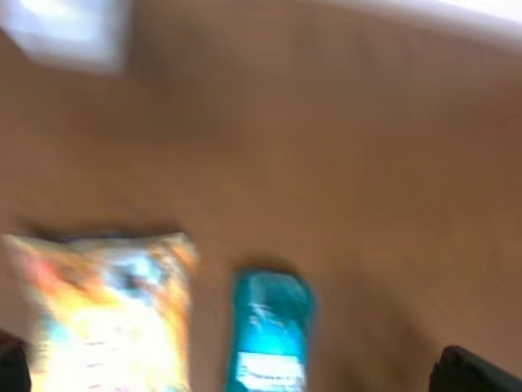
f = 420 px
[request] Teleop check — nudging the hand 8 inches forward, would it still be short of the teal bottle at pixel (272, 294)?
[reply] yes
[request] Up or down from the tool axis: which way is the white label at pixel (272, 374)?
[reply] down
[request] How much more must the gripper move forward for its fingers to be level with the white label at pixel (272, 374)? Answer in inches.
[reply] 7.9 inches
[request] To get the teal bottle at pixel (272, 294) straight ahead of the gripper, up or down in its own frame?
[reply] down
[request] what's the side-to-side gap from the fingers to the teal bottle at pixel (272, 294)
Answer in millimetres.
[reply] 41 millimetres to the right
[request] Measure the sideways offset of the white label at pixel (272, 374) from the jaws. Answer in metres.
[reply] 0.039 metres to the right
